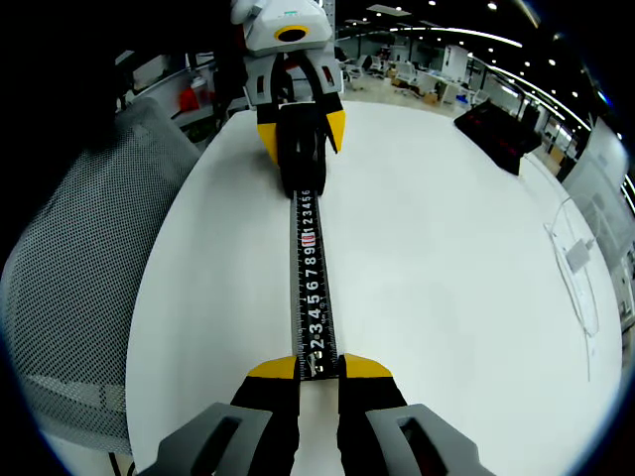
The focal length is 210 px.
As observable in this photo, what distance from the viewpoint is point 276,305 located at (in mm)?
143

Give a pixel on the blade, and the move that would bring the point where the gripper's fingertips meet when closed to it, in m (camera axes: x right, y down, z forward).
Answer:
[309,288], offset (-0.011, -0.036, 0.021)

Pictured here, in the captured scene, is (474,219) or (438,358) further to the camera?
(474,219)

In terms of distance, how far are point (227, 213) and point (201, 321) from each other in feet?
0.356

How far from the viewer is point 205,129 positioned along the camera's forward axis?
111.7 centimetres

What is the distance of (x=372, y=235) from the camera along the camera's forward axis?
6.90 inches

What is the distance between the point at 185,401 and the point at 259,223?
0.164m

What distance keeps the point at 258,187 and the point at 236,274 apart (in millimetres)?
103

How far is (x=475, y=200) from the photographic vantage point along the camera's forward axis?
20.3 centimetres

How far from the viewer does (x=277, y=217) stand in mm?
188

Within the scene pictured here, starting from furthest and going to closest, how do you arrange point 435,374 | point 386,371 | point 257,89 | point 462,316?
point 257,89 > point 462,316 > point 435,374 > point 386,371

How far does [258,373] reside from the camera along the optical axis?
0.077 m

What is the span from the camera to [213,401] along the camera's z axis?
10.2cm

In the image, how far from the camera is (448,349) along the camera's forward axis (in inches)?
4.70

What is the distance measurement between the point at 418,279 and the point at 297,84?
4.337 ft

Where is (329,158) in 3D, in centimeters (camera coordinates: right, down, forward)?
(1.3, -11.7, 24.5)

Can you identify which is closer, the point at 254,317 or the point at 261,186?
the point at 254,317

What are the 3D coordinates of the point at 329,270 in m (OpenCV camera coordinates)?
(0.008, 0.014, 0.158)
